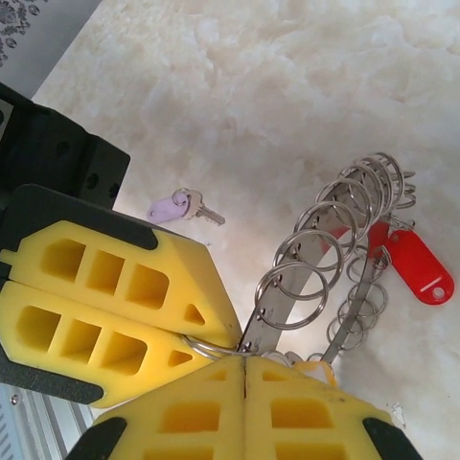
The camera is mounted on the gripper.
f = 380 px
If a grayscale depth render shows close things white and distant things black, which would be whiter, the lilac key at pixel 171,208 or the red key at pixel 415,264?

The red key.

If the gripper was sweeping leftward in the camera view to line up with the lilac key at pixel 171,208 and stopped now, which describes its error, stopped short or overshot?

Stopped short.

Which way do you tap the lilac key at pixel 171,208, left or right in this view, to open the gap between it and the red key at pixel 415,264?

Left.

From the camera's perspective, if the gripper moves sideways to knock the red key at pixel 415,264 aside, is the gripper side closest to the red key at pixel 415,264 its right or left?

Right.

